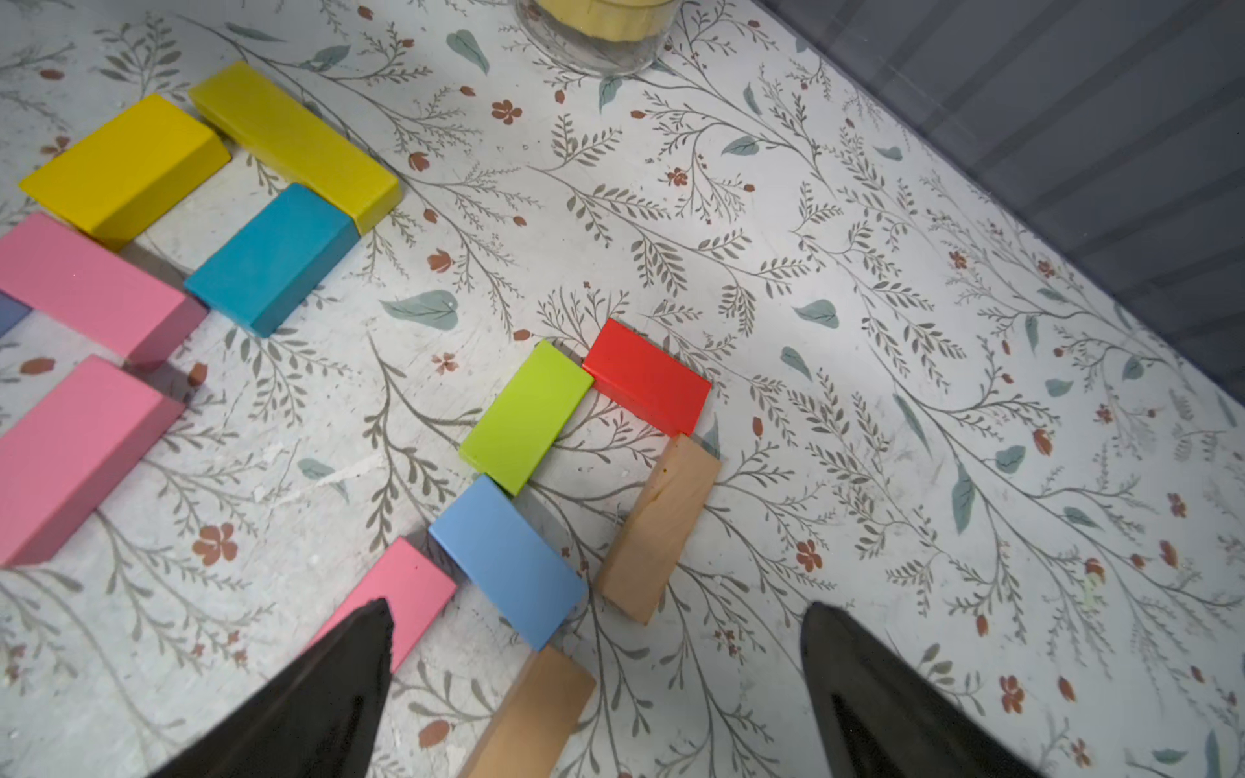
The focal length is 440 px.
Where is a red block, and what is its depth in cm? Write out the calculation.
Pixel: (642, 377)
Edges: (593, 346), (699, 415)
Size in the image = sqrt((699 - 593)^2 + (415 - 346)^2) = 126 px
Physical size ≈ 6.0 cm
Depth = focal length * physical size / size in the image = 440 * 6.0 / 126 = 21.0 cm
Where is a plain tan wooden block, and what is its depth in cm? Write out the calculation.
Pixel: (646, 549)
Edges: (619, 607), (696, 443)
Size in the image = sqrt((696 - 619)^2 + (607 - 443)^2) = 181 px
Physical size ≈ 7.4 cm
Depth = focal length * physical size / size in the image = 440 * 7.4 / 181 = 18.0 cm
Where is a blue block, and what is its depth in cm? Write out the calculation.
Pixel: (283, 252)
Edges: (223, 313), (326, 201)
Size in the image = sqrt((326 - 223)^2 + (313 - 201)^2) = 152 px
Physical size ≈ 6.0 cm
Depth = focal length * physical size / size in the image = 440 * 6.0 / 152 = 17.4 cm
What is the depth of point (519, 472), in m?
0.18
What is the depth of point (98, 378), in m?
0.15
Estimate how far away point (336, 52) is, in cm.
23.4
